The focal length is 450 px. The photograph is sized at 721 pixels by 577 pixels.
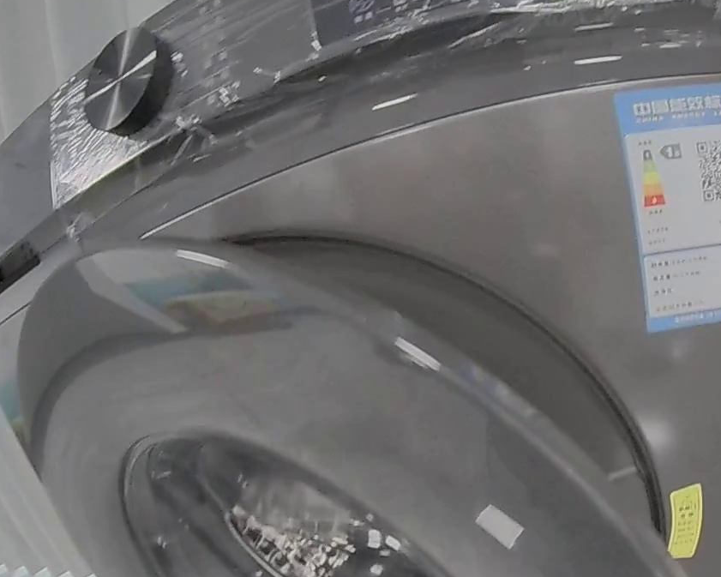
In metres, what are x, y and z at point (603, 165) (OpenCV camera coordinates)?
(0.101, -0.059, 0.178)

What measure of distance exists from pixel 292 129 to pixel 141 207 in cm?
10.2

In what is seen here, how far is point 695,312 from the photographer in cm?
17.2

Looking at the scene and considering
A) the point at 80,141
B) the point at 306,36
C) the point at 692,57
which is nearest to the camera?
the point at 692,57

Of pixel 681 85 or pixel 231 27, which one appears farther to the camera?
pixel 231 27

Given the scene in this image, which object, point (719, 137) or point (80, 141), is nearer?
point (719, 137)

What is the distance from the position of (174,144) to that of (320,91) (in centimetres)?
8.3

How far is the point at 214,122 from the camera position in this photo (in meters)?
0.225

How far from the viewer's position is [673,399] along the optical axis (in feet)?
0.594

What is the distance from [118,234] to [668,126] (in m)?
0.291

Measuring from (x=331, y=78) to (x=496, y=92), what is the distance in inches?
2.87

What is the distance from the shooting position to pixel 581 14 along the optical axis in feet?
0.546

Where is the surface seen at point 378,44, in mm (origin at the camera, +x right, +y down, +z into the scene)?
(5, -108, 193)

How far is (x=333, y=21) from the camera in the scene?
20.0cm

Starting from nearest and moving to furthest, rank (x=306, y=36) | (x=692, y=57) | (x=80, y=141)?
(x=692, y=57) < (x=306, y=36) < (x=80, y=141)

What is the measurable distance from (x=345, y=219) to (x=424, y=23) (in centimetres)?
9.4

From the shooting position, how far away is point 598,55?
170 mm

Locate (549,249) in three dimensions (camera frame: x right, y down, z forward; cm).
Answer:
(8.3, -2.0, 19.2)

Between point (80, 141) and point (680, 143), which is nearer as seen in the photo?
point (680, 143)

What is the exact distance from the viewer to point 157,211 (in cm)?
25.2

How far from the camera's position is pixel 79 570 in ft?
3.687

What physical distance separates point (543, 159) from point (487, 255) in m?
0.049

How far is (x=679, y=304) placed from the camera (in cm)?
17.5
